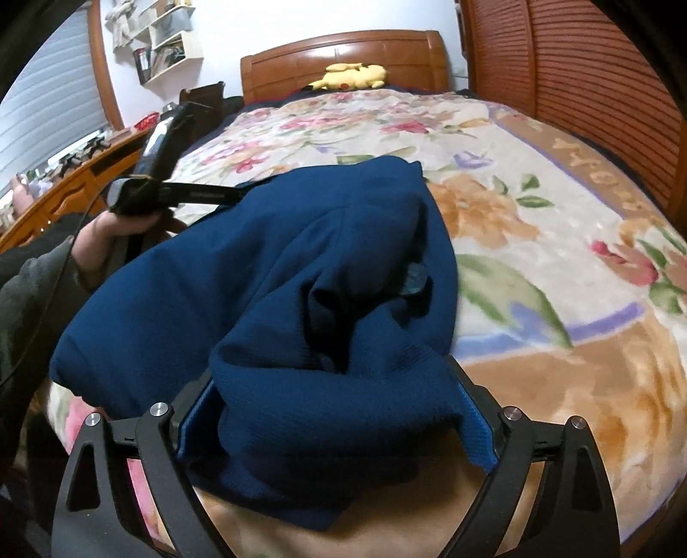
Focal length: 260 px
depth to the yellow plush toy near (352, 76) (centimeters): 121.5
farthest of the surface at (248, 109) and the surface at (503, 128): surface at (248, 109)
the surface at (457, 494) depth (from camera) (centimeters): 7.3
depth reading for the surface at (429, 484) (centimeters): 7.9
